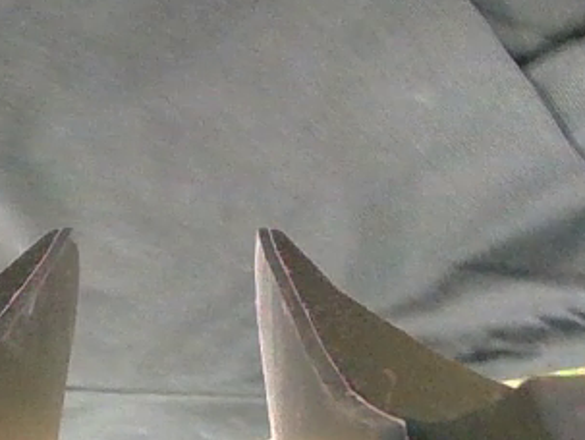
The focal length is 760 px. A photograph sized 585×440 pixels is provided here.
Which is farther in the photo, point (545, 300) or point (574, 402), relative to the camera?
point (545, 300)

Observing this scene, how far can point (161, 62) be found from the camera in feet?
0.629

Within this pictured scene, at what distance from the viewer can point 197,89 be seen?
0.654 feet

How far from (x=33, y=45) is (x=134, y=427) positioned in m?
0.209

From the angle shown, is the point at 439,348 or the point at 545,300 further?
the point at 439,348

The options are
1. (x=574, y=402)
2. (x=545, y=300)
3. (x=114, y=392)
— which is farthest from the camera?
(x=114, y=392)

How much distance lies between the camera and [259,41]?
18.9 centimetres

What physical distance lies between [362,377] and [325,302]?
2.7 cm

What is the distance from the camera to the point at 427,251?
0.257 m

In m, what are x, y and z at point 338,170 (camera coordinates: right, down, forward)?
(0.013, -0.015, 0.226)

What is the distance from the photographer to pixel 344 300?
0.354 feet

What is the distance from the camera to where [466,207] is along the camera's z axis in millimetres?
241

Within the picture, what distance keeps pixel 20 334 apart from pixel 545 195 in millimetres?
179

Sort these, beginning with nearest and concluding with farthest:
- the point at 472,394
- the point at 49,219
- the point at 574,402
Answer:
the point at 574,402 → the point at 472,394 → the point at 49,219

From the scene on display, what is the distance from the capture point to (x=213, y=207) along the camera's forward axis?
0.235 m

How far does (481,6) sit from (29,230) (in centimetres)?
14.9

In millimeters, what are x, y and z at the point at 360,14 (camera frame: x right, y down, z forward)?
(16, -50, 184)

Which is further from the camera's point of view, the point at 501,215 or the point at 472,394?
the point at 501,215

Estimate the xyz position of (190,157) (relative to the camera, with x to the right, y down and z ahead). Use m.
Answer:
(-0.030, -0.018, 0.218)

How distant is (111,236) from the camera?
0.243 m

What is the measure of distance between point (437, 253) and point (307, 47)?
0.314 feet

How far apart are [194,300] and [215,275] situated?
1.7 cm

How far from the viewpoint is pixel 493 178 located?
0.233 meters
